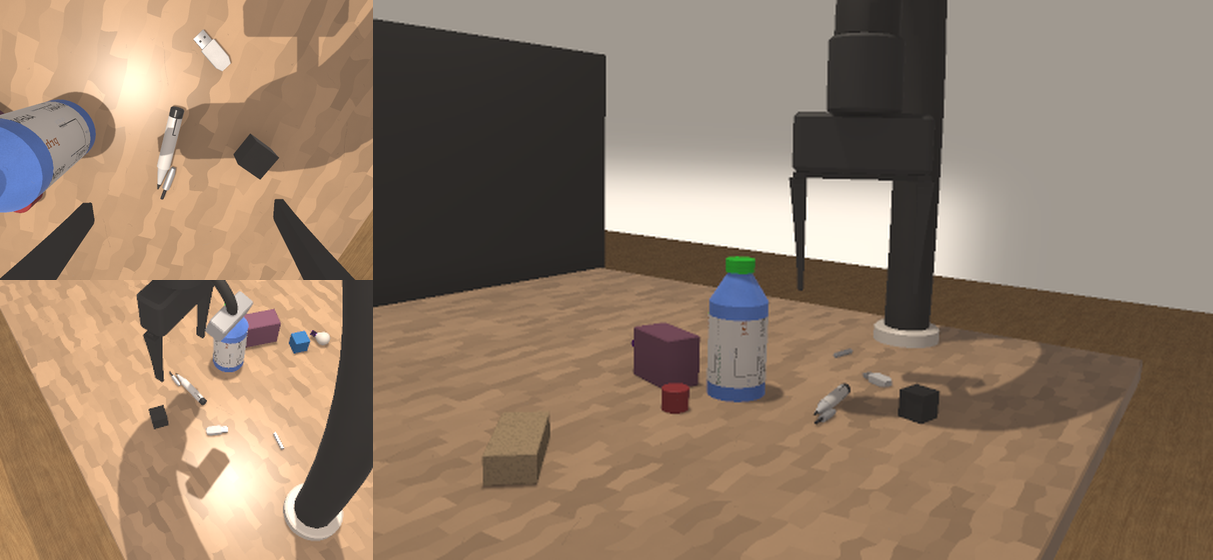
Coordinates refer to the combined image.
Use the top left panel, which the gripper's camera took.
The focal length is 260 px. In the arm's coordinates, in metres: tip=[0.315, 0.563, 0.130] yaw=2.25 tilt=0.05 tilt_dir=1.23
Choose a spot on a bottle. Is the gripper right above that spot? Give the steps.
Bottle: at (40, 149)
Going straight down, the gripper lands at: (186, 146)
Gap right in the image ~ -0.093 m
Gap up in the image ~ 0.031 m
Image right, in the arm's axes = (cos(yaw), sin(yaw)) = (cos(2.25), sin(2.25)) = (-0.628, 0.778)
Image up, in the arm's axes = (-sin(yaw), cos(yaw)) = (-0.778, -0.628)
Move = gap right * image right + gap up * image up = -0.093 * (-0.628, 0.778) + 0.031 * (-0.778, -0.628) = (0.034, -0.092) m
Goal = tip + move = (0.315, 0.563) + (0.034, -0.092) = (0.349, 0.471) m
Distance to move = sqrt(0.034**2 + (-0.092)**2) = 0.098 m
Lined up (within 0.02 m)? 0.098 >= 0.02, so no
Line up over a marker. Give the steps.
Marker: at (169, 142)
Going straight down, the gripper lands at: (186, 146)
Gap right in the image ~ -0.017 m
Gap up in the image ~ 0.008 m
Image right, in the arm's axes = (cos(yaw), sin(yaw)) = (cos(2.25), sin(2.25)) = (-0.628, 0.778)
Image up, in the arm's axes = (-sin(yaw), cos(yaw)) = (-0.778, -0.628)
Move = gap right * image right + gap up * image up = -0.017 * (-0.628, 0.778) + 0.008 * (-0.778, -0.628) = (0.004, -0.018) m
Goal = tip + move = (0.315, 0.563) + (0.004, -0.018) = (0.319, 0.545) m
Distance to move = sqrt(0.004**2 + (-0.018)**2) = 0.018 m
Already lined up (within 0.02 m)? 0.018 < 0.02, so yes
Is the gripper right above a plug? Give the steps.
Plug: at (168, 181)
Going straight down, the gripper lands at: (186, 146)
Gap right in the image ~ -0.020 m
Gap up in the image ~ -0.036 m
Image right, in the arm's axes = (cos(yaw), sin(yaw)) = (cos(2.25), sin(2.25)) = (-0.628, 0.778)
Image up, in the arm's axes = (-sin(yaw), cos(yaw)) = (-0.778, -0.628)
Move = gap right * image right + gap up * image up = -0.020 * (-0.628, 0.778) + (-0.036) * (-0.778, -0.628) = (0.041, 0.007) m
Goal = tip + move = (0.315, 0.563) + (0.041, 0.007) = (0.356, 0.570) m
Distance to move = sqrt(0.041**2 + 0.007**2) = 0.042 m
Lined up (within 0.02 m)? 0.042 >= 0.02, so no
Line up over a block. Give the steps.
Block: at (255, 156)
Going straight down, the gripper lands at: (186, 146)
Gap right in the image ~ 0.066 m
Gap up in the image ~ -0.002 m
Image right, in the arm's axes = (cos(yaw), sin(yaw)) = (cos(2.25), sin(2.25)) = (-0.628, 0.778)
Image up, in the arm's axes = (-sin(yaw), cos(yaw)) = (-0.778, -0.628)
Move = gap right * image right + gap up * image up = 0.066 * (-0.628, 0.778) + (-0.002) * (-0.778, -0.628) = (-0.040, 0.053) m
Goal = tip + move = (0.315, 0.563) + (-0.040, 0.053) = (0.275, 0.616) m
Distance to move = sqrt((-0.040)**2 + 0.053**2) = 0.066 m
Already lined up (within 0.02 m)? 0.066 >= 0.02, so no
